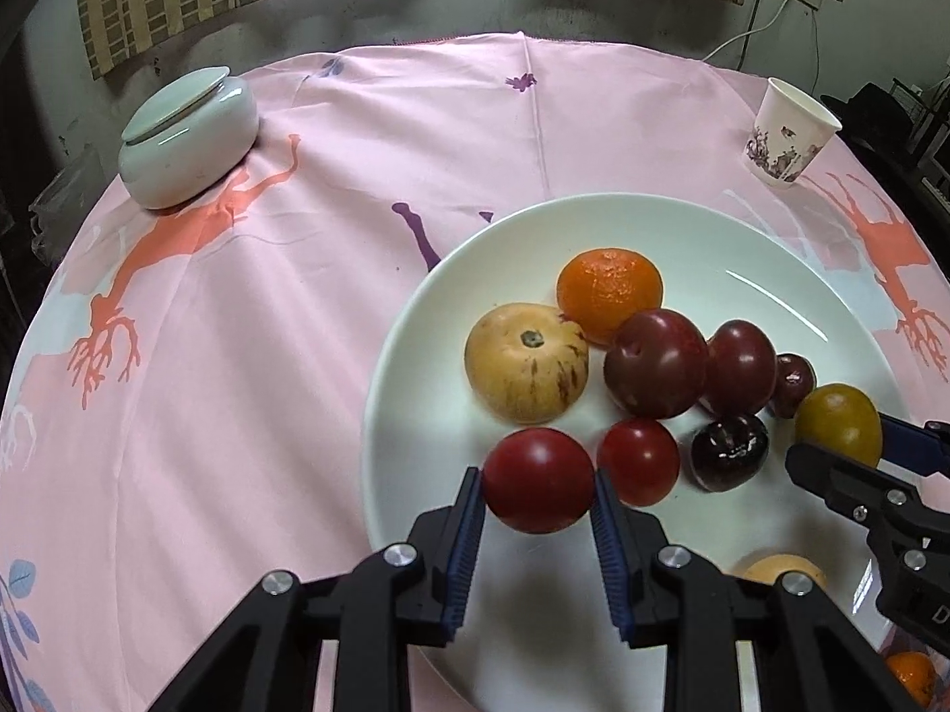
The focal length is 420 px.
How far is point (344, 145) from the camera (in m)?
0.25
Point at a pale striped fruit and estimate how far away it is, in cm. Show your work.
Pixel: (527, 361)
Edge pixels: (463, 364), (588, 364)
Size in pixels = 588 - 463 = 125 px
Real size ≈ 4.4 cm
Distance from the camera = focal length * real size / size in pixels = 420 * 4.4 / 125 = 14.8 cm
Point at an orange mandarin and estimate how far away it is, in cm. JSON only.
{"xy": [608, 292], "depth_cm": 15.9}
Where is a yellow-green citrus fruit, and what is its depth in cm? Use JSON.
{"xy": [839, 420], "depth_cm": 12.0}
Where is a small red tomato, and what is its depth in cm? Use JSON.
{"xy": [637, 461], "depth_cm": 13.3}
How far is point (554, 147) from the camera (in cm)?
26.8
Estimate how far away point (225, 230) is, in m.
0.20
